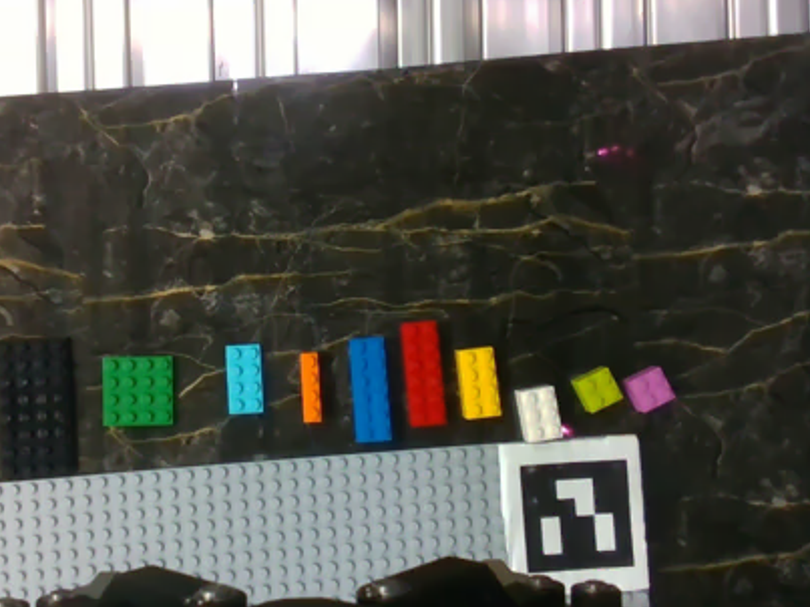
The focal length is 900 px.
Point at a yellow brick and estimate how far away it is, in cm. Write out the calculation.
Position in the image: (475, 358)
Opposite edges: (473, 348), (482, 416)
Size in the image = √((482 − 473)² + (416 − 348)²) = 69 px
Actual size ≈ 3.1 cm
Depth = focal length × actual size ÷ size in the image = 900 × 3.1 ÷ 69 = 40.4 cm
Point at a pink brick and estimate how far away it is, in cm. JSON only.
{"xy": [648, 388], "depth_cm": 41.9}
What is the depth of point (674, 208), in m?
0.427
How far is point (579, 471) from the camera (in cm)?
42.3
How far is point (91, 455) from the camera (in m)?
0.421
